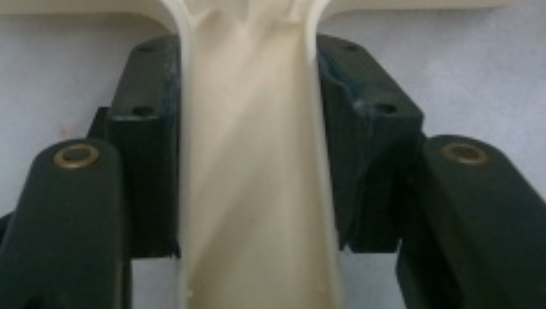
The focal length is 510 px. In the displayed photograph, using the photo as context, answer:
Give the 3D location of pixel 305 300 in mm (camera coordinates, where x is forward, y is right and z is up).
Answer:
(89, 5, -25)

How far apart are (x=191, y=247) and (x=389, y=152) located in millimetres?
38

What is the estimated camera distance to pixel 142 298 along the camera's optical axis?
0.12m

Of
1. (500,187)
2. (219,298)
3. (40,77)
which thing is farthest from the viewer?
(40,77)

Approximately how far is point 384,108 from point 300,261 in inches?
1.25

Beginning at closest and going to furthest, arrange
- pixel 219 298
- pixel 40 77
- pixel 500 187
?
1. pixel 500 187
2. pixel 219 298
3. pixel 40 77

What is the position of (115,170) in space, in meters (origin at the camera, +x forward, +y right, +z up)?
(0.066, -0.021, -0.002)

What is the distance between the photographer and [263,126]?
0.315ft

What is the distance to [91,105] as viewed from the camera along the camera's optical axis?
11.8 cm

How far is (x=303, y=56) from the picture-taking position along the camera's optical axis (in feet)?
0.30

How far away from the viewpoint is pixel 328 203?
88 millimetres

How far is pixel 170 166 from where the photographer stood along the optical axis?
73mm

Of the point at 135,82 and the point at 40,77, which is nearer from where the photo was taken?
the point at 135,82

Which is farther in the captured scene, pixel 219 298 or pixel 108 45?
pixel 108 45

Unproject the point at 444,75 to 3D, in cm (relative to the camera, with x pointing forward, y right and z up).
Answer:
(12.7, 4.1, 1.9)

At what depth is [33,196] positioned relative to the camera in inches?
2.41

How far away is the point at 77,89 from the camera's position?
4.66 inches

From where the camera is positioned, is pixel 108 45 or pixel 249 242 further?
pixel 108 45

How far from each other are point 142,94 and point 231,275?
1.41 inches

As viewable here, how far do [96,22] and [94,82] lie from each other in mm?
16

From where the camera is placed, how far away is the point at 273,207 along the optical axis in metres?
0.09

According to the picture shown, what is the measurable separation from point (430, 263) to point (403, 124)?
0.02 meters
